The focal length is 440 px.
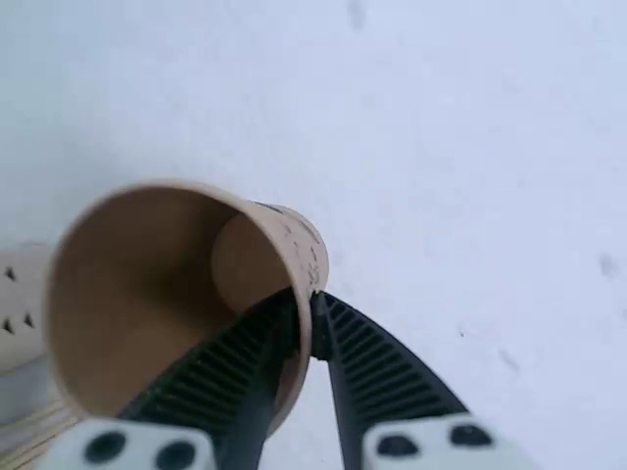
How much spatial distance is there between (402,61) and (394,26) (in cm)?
2.1

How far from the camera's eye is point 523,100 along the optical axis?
26.6 centimetres

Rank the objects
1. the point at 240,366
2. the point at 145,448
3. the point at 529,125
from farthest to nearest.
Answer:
the point at 529,125
the point at 240,366
the point at 145,448

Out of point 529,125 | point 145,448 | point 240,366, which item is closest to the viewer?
point 145,448

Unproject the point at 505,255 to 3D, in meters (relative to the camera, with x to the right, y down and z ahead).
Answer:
(0.112, 0.012, 0.272)

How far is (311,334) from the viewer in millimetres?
122

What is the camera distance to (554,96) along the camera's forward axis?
0.872 ft

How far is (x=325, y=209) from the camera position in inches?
10.82

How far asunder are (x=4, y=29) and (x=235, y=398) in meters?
0.31

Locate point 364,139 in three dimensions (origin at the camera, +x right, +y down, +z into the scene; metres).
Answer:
(0.026, -0.059, 0.272)

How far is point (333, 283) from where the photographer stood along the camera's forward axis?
0.907 feet

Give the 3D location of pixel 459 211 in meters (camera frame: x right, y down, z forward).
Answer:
(0.084, -0.015, 0.272)

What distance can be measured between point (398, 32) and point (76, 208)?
0.23 meters

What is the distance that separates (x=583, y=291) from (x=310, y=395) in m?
0.18

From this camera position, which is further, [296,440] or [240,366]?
[296,440]

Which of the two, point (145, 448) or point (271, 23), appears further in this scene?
point (271, 23)

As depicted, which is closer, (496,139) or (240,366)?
(240,366)

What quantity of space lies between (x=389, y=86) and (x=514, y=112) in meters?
0.08

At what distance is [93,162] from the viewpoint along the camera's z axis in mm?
276

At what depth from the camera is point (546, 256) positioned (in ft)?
0.89

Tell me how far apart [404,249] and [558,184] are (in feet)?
0.33

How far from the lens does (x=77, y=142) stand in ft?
0.91

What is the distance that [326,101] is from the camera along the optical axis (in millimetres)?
271
